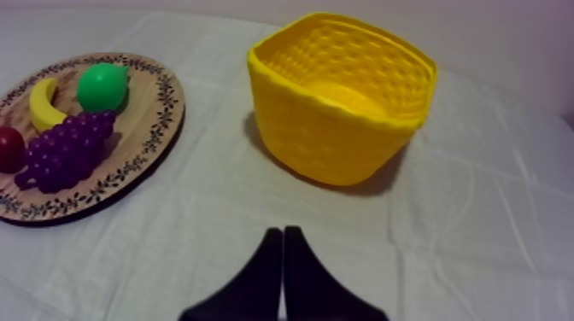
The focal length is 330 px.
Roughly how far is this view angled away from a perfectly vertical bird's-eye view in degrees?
44°

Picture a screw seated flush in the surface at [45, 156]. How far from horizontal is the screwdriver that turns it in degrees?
56°

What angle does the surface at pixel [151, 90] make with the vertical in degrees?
81°

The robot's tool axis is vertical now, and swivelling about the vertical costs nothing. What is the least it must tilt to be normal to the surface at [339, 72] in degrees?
77°

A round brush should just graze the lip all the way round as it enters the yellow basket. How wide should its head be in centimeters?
21.7 cm

